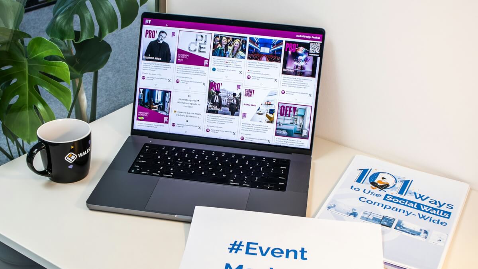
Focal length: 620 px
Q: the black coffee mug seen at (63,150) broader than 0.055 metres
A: Yes.
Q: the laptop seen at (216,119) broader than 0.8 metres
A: No.
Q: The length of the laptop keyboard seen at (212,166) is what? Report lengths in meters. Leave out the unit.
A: 0.251
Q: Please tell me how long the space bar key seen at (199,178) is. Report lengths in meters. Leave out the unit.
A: 0.087
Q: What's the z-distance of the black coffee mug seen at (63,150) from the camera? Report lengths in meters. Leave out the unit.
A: 0.942
